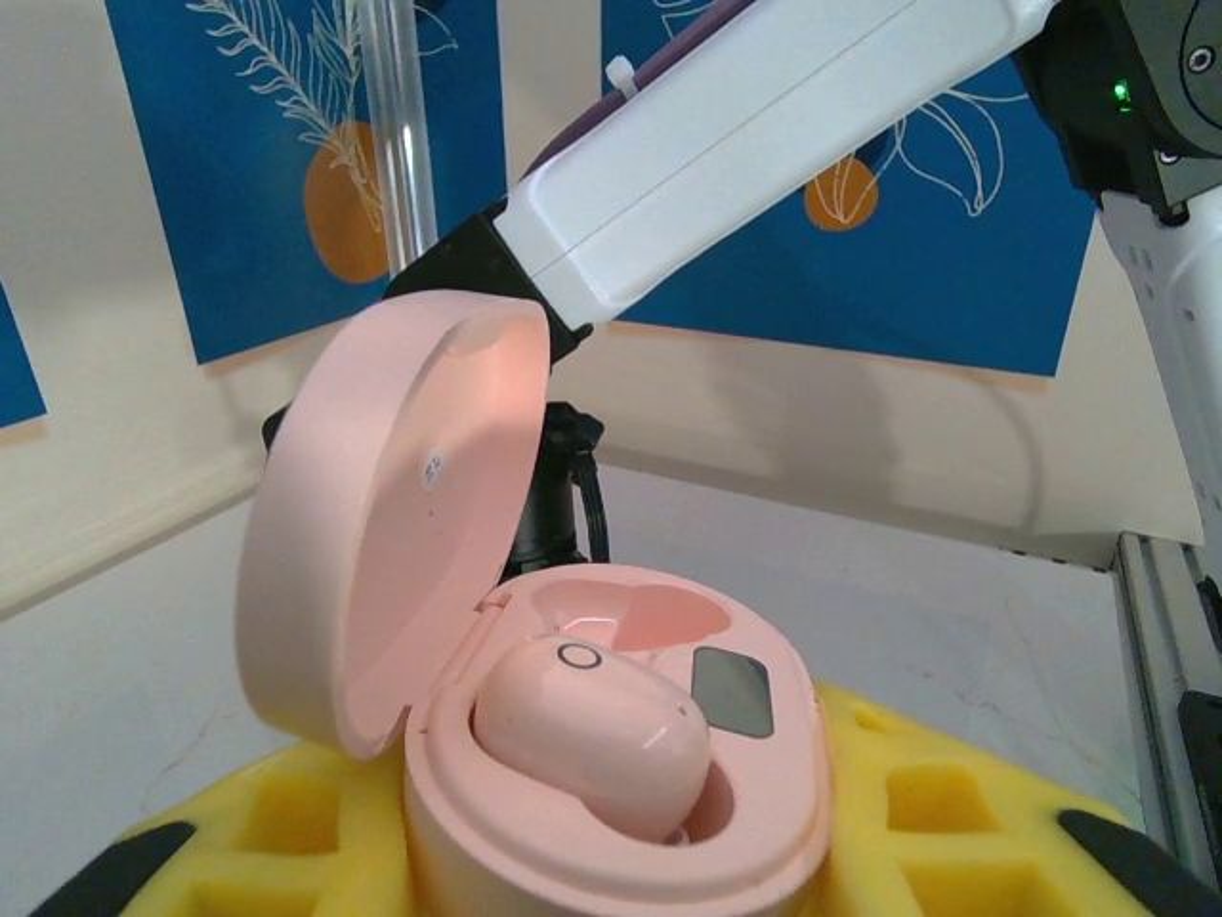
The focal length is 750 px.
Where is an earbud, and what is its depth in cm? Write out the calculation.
Location: (569, 715)
Edges: (493, 668), (701, 789)
Span in the image = √((701 - 493)² + (789 - 668)²) = 241 px
True span ≈ 2.3 cm
Distance from the camera = focal length × true span / span in the image = 750 × 2.3 / 241 = 7.2 cm
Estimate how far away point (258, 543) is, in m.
0.064
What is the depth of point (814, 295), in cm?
67.6
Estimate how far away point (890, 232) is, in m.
0.627
